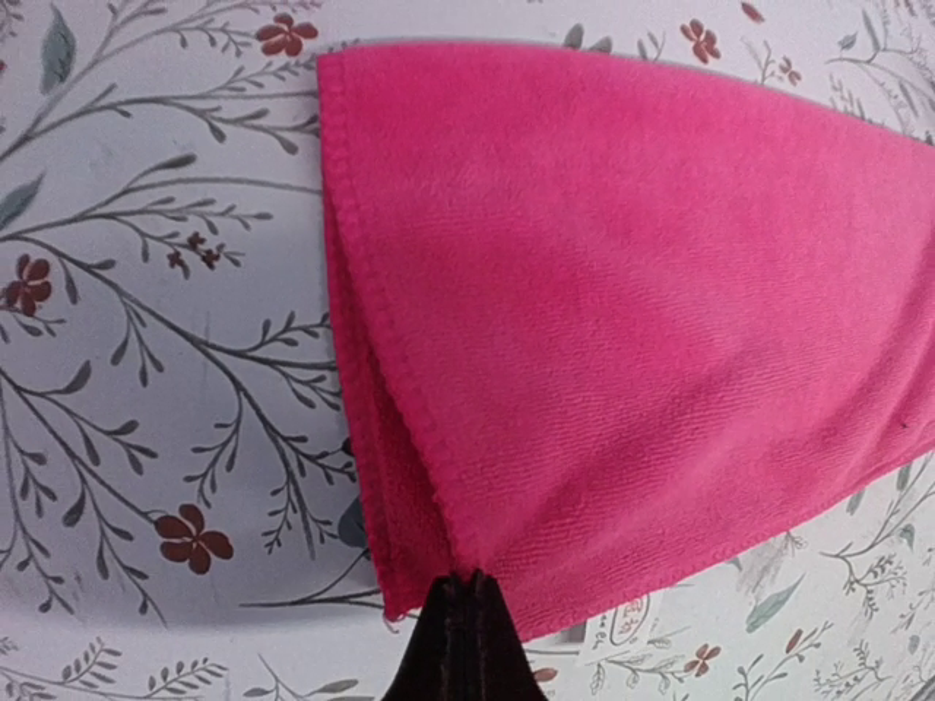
Is less or more of the white tag @ <618, 631> found on the photo's right half than on its left half?
Answer: More
Would you disagree or agree that, from the camera's view, the white tag @ <618, 631> is not on the gripper's left?
Answer: Agree
To lose sight of the pink towel @ <634, 288> as quickly as possible by panning, which way should the camera go, right or left?
Answer: Left
